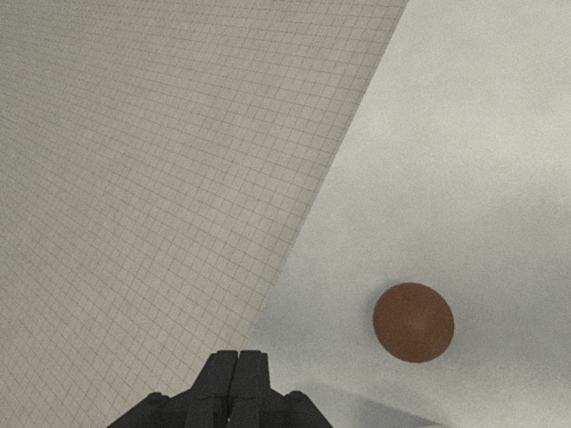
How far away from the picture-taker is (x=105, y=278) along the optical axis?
1515 mm

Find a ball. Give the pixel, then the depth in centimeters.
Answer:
(413, 323), 29.6 centimeters

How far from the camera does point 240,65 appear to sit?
151.4cm

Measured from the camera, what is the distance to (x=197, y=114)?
5.069 ft

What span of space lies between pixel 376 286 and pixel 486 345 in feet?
0.347

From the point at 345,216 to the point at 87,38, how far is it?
2283 mm

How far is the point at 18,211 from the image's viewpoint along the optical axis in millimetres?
1937

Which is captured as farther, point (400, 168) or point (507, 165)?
point (400, 168)

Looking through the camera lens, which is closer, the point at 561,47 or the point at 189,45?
the point at 561,47

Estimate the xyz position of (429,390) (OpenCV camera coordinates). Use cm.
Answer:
(12.7, 15.7, 33.6)

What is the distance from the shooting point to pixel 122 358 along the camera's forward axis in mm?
1360

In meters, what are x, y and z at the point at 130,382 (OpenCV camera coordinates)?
(-0.536, 0.585, 1.314)

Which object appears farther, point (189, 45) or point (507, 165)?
point (189, 45)

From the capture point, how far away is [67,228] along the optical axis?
5.630 feet

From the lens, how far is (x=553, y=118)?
35.3 centimetres

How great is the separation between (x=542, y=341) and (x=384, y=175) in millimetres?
205

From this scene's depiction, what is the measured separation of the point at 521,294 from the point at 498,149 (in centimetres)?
13.8

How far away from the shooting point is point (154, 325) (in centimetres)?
133.7
